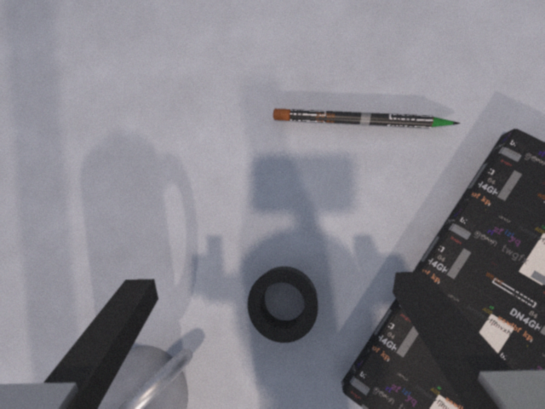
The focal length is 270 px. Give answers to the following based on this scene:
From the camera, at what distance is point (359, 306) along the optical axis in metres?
0.20

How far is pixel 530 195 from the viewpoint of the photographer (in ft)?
0.59

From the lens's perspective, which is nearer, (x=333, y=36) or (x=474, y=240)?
(x=474, y=240)

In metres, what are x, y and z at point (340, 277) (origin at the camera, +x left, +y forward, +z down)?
(-0.052, 0.208, 0.055)

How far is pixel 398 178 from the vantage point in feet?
0.68

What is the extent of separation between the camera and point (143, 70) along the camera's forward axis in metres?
0.25

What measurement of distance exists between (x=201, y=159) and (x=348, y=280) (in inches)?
6.12

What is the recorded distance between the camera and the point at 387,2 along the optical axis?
0.733ft

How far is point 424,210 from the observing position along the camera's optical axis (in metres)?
0.20

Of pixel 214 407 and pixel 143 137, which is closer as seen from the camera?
pixel 214 407

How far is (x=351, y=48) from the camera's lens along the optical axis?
0.736ft

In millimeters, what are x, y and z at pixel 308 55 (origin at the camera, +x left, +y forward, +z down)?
(-30, 229, -125)

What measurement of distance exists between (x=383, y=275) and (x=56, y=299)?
0.917 feet

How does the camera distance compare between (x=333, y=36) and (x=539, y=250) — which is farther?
(x=333, y=36)

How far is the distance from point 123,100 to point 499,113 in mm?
312

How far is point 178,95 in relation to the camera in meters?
0.24

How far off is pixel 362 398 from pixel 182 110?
26.3 centimetres

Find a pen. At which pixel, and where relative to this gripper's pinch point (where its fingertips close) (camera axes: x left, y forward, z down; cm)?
(361, 118), offset (-6.7, 10.2, -9.6)

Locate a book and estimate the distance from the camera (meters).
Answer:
[478,278], 0.180 meters
